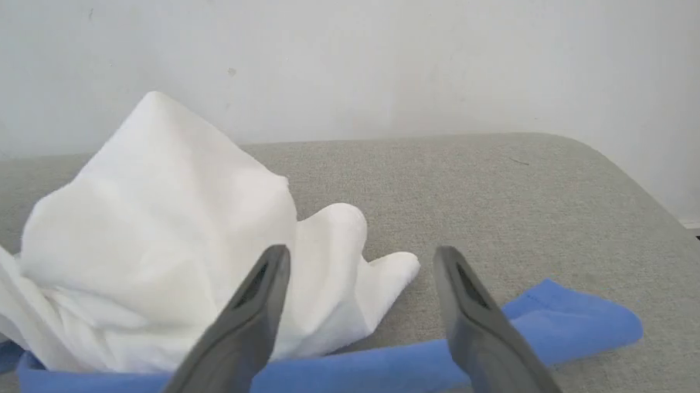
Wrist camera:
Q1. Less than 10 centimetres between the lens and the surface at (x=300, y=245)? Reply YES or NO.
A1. NO

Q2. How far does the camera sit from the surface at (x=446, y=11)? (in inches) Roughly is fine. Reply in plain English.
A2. From the lens, the surface at (x=446, y=11) is about 19 inches away.

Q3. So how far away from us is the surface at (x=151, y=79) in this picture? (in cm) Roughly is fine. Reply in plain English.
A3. From the viewpoint of this photo, the surface at (x=151, y=79) is 52 centimetres away.

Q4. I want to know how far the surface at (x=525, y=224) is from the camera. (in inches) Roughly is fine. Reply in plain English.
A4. The surface at (x=525, y=224) sits 12 inches from the camera.

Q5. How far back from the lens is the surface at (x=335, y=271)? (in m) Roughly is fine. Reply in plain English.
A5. Relative to the camera, the surface at (x=335, y=271) sits at a depth of 0.17 metres.

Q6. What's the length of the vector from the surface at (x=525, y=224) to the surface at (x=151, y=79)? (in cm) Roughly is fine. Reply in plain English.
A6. Straight-line distance, the surface at (x=525, y=224) to the surface at (x=151, y=79): 50 centimetres.

